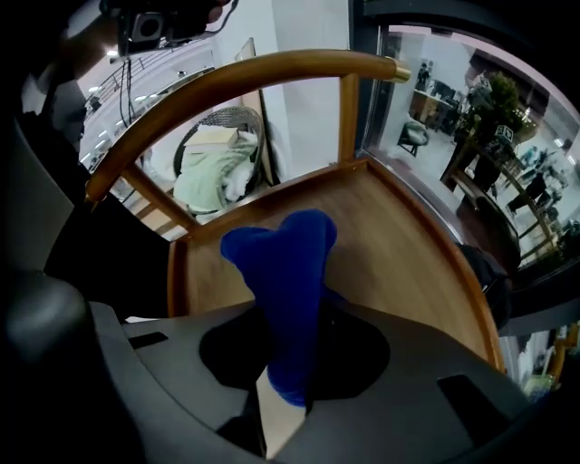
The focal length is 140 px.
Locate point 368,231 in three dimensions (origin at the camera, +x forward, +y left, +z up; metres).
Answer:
(0.128, -0.072, 0.000)

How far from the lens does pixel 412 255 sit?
0.355 feet

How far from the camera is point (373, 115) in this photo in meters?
0.451

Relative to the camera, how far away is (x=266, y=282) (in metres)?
0.084

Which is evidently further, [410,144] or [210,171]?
[410,144]

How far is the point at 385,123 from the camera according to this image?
51.0 cm

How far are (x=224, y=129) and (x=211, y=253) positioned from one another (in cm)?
72.5

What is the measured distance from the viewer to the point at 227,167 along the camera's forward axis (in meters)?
0.466

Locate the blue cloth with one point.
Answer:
[285,273]

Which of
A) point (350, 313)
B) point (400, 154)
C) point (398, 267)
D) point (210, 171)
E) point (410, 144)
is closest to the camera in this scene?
point (350, 313)

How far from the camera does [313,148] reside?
0.522m

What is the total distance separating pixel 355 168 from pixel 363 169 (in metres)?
0.015

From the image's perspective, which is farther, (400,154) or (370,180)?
(400,154)

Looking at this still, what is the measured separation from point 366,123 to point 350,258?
2.205ft

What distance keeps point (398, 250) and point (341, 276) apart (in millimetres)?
62

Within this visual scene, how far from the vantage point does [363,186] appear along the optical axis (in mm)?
155

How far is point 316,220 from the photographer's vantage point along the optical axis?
102 mm

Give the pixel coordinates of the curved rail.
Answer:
(227, 77)

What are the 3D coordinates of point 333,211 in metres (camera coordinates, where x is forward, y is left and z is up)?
(0.145, -0.039, 0.021)
